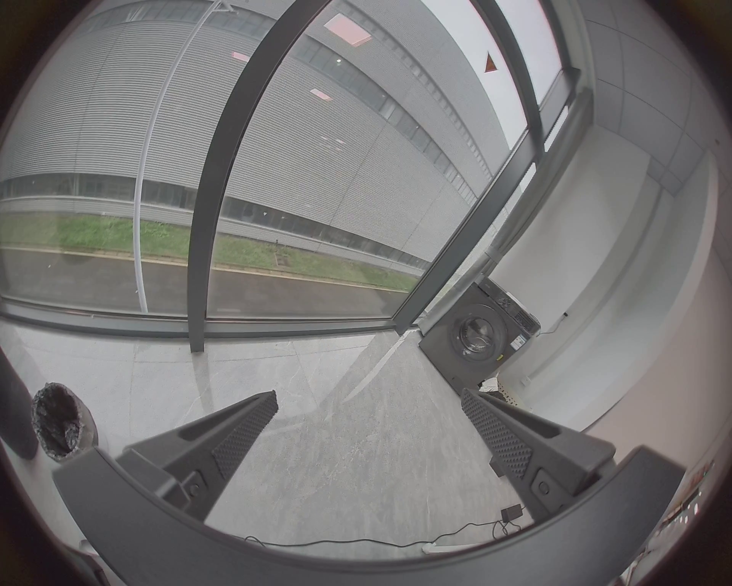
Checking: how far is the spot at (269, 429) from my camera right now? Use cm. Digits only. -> 65.5
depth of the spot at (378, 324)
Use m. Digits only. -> 1.638
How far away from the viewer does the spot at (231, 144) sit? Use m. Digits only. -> 0.356
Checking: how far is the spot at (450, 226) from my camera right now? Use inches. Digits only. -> 52.9
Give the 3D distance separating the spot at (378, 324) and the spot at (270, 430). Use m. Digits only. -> 1.134
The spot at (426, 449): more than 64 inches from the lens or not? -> no
